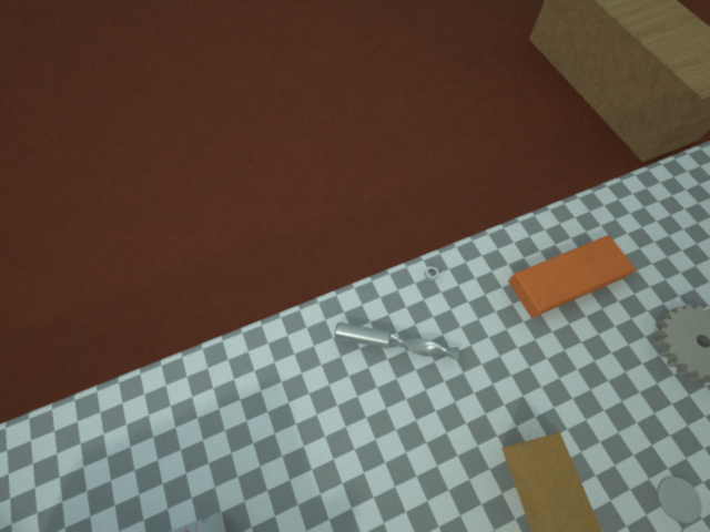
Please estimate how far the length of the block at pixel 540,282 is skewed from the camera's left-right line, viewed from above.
Roughly 23°.
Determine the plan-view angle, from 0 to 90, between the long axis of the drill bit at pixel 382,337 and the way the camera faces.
Roughly 78°.
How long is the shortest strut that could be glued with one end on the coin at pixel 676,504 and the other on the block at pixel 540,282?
Roughly 5 inches.
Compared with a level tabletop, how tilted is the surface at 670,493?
Roughly 0°.
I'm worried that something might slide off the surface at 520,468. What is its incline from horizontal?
Roughly 90°.
